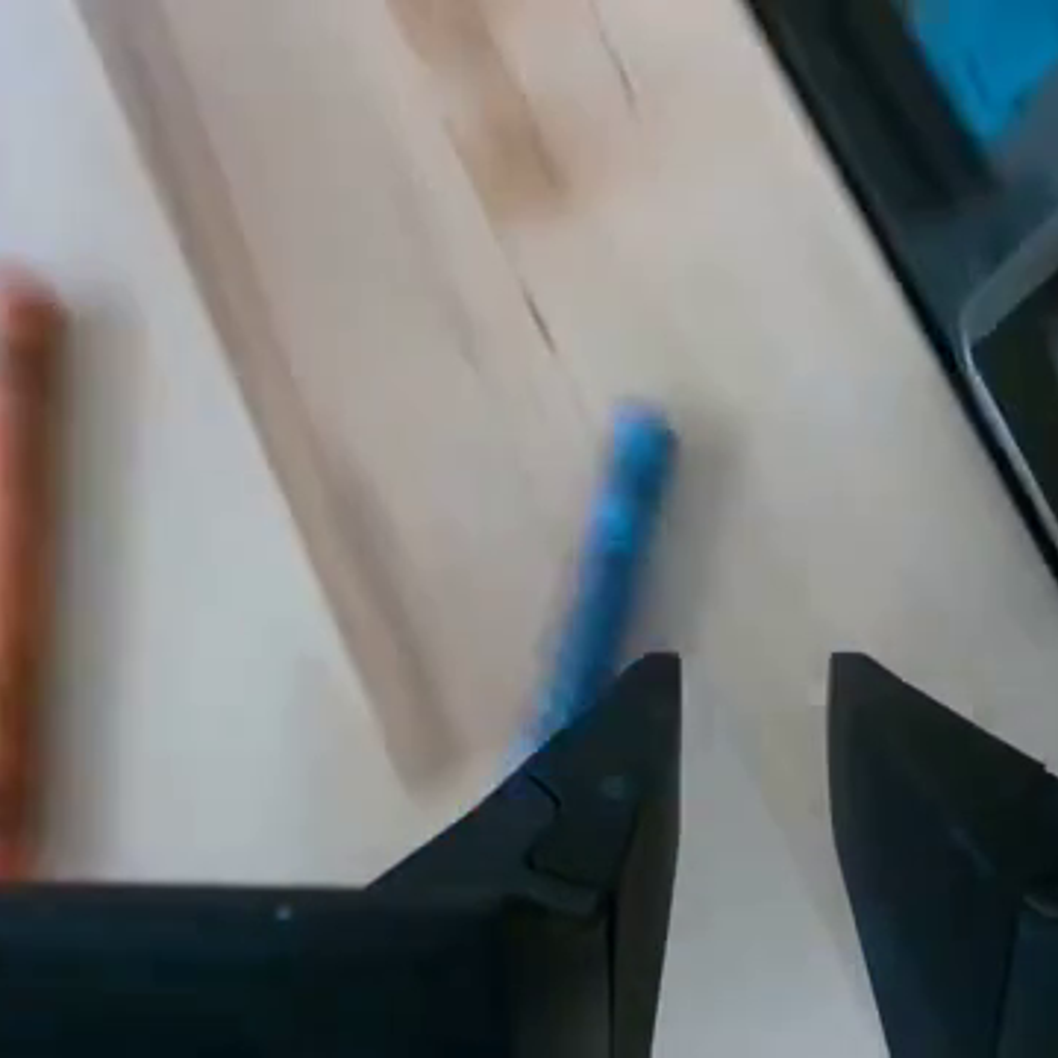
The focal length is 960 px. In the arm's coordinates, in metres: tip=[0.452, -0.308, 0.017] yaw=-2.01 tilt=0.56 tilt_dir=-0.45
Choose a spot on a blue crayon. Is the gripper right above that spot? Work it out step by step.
Blue crayon: at (603, 574)
Going straight down, the gripper lands at: (748, 708)
Error right in the image ~ -0.019 m
Error up in the image ~ 0.017 m
Image right, in the arm's axes = (cos(yaw), sin(yaw)) = (cos(-2.01), sin(-2.01)) = (-0.425, -0.905)
Image up, in the arm's axes = (-sin(yaw), cos(yaw)) = (0.905, -0.425)
Move = error right * image right + error up * image up = -0.019 * (-0.425, -0.905) + 0.017 * (0.905, -0.425) = (0.023, 0.010) m
Goal = tip + move = (0.452, -0.308) + (0.023, 0.010) = (0.475, -0.298) m
Length of the move = sqrt(0.023**2 + 0.010**2) = 0.025 m
Lined up (within 0.02 m)? 0.025 >= 0.02, so no
